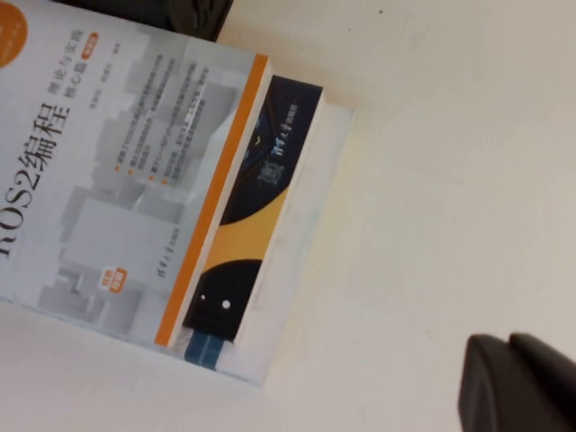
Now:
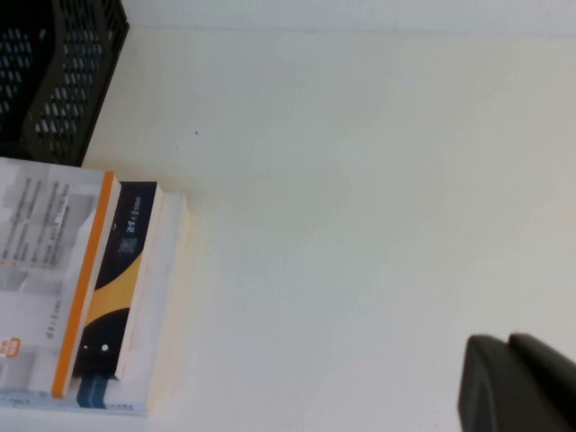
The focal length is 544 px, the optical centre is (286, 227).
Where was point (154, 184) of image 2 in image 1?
[318, 89]
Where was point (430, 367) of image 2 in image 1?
out of view
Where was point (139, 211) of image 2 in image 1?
[292, 127]
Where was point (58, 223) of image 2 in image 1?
[188, 123]
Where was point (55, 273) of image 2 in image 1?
[177, 191]
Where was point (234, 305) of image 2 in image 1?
[385, 273]
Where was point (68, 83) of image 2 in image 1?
out of view
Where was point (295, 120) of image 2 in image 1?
[519, 22]
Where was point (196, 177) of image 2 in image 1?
[365, 81]
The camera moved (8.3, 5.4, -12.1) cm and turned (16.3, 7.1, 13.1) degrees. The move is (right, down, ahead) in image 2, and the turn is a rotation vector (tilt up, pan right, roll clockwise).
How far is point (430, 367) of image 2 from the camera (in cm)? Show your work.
Match in image 1: out of view, so can't triangulate
Depth ~ 43.6 cm
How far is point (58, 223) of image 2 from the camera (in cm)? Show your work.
Match in image 1: (188, 123)
Lens distortion: small
Corrected for the turn = (188, 123) rotated by (-16.3, -7.1, -13.1) degrees = (114, 311)
Shift in y = 311 - 223 = 88 px
Pixels from centre = 311 - 227 = 84 px
Depth = (focal length * move down - pixels from centre * move ahead) / shift = (544 * 5.4 - 84 * (-12.1)) / 88 = (2937.6 - (-1016.4)) / 88 = 3954 / 88 = 44.9 cm
